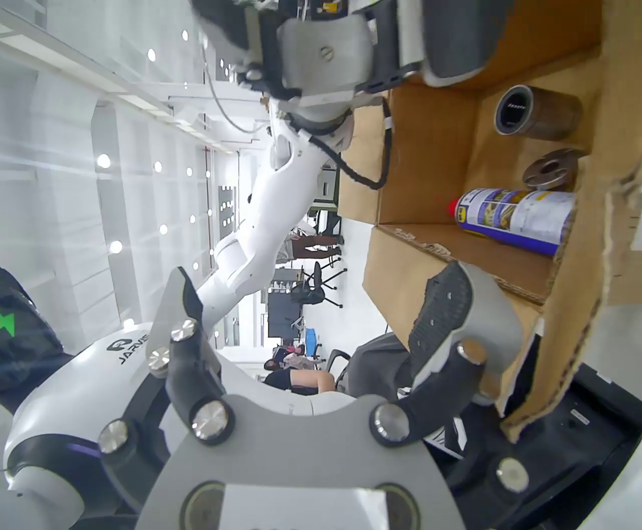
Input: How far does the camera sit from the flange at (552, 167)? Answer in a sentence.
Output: I'd say 9.7in.
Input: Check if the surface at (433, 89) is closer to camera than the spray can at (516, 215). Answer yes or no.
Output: No
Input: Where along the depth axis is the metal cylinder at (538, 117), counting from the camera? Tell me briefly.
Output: 8.8in.
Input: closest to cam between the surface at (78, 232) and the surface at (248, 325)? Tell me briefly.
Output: The surface at (78, 232), I think.
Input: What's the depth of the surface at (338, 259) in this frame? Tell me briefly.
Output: About 143.3in.
